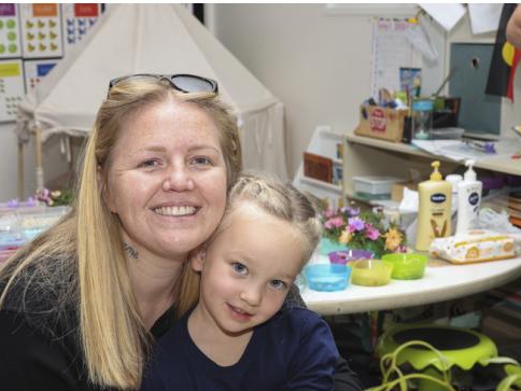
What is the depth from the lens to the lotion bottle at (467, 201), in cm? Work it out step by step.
Opposite edges: (471, 159), (467, 233)
Physical size parallel to the image plane: about 22.9 cm
Apparent size = sqrt((471 - 467)^2 + (233 - 159)^2) = 74 px
Focal length: about 970 px
Distance = focal length * physical size / apparent size = 970 * 22.9 / 74 = 300.2 cm
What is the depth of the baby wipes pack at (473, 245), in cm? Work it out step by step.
Opposite edges: (430, 253), (516, 242)
Physical size parallel to the image plane: about 25.9 cm
Apparent size = sqrt((516 - 430)^2 + (253 - 242)^2) = 87 px
Distance = focal length * physical size / apparent size = 970 * 25.9 / 87 = 288.8 cm
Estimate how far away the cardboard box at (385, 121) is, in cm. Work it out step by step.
Opposite edges: (359, 116), (408, 126)
Physical size parallel to the image plane: about 19.6 cm
Apparent size = sqrt((408 - 359)^2 + (126 - 116)^2) = 50 px
Distance = focal length * physical size / apparent size = 970 * 19.6 / 50 = 380.2 cm
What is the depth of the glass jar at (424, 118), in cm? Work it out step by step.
Opposite edges: (422, 98), (422, 139)
Physical size parallel to the image plane: about 15.5 cm
Apparent size = 139 - 98 = 41 px
Distance = focal length * physical size / apparent size = 970 * 15.5 / 41 = 366.7 cm
